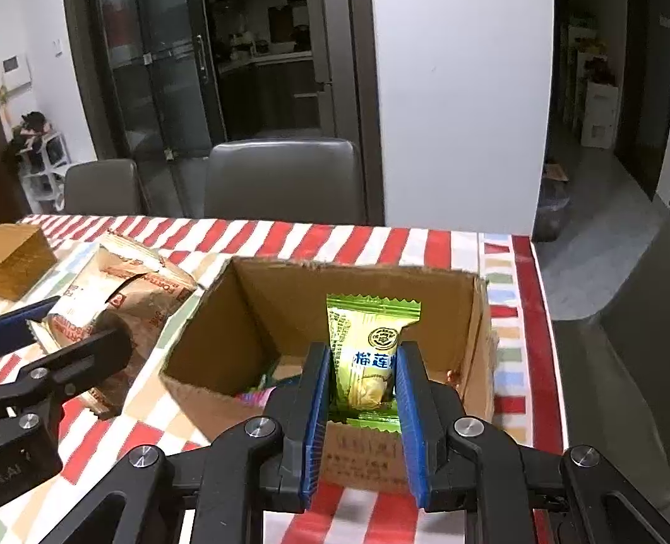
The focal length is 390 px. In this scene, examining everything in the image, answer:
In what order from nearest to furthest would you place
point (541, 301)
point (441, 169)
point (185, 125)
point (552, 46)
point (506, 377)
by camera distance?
point (506, 377) → point (541, 301) → point (552, 46) → point (441, 169) → point (185, 125)

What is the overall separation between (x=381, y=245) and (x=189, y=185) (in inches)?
62.95

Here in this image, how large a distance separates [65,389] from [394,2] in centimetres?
130.6

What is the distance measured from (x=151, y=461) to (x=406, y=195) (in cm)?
145.1

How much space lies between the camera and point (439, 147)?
50.76 inches

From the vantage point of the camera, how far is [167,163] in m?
1.84

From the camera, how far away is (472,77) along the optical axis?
1102 mm

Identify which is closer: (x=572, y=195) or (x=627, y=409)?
(x=627, y=409)

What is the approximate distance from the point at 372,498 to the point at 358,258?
37.4 centimetres

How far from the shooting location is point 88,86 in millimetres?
1579

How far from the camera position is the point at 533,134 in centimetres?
115.3

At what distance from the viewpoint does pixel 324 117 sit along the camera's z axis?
1618 millimetres

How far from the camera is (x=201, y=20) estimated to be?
4.259 ft

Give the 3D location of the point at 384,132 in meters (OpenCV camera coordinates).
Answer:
(0.174, -0.495, 1.314)

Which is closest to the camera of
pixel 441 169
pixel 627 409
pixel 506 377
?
pixel 506 377

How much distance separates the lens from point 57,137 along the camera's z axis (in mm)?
1751

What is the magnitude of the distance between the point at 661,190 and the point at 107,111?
3.37 meters

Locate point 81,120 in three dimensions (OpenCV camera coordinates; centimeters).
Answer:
(-140.6, -79.4, 168.0)

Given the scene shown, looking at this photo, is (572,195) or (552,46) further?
(572,195)

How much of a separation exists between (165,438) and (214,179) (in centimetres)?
61.5

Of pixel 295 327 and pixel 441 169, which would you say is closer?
pixel 295 327

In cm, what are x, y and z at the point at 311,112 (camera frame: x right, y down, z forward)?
(-23.2, -143.7, 332.2)

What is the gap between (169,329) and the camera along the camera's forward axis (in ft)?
1.71
